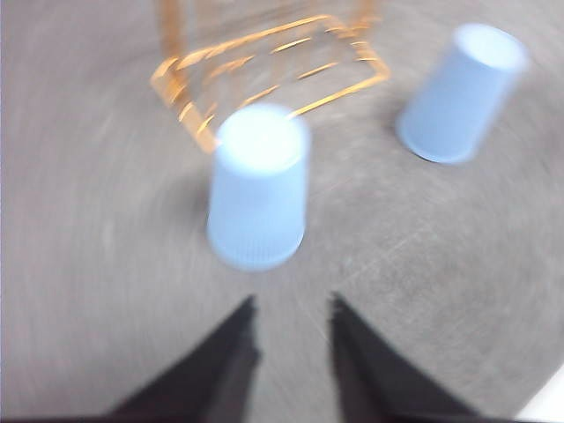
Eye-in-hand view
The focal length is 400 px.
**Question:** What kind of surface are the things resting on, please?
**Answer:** A plain grey surface

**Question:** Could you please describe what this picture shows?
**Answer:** Two light blue cups stand upside down on a grey surface near an orange-yellow wire rack, with the dark tips of a gripper at the bottom edge.

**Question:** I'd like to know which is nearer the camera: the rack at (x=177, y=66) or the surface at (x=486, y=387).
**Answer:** surface at (x=486, y=387)

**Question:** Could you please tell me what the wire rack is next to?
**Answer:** The wire rack is next to a light blue upside-down cup.

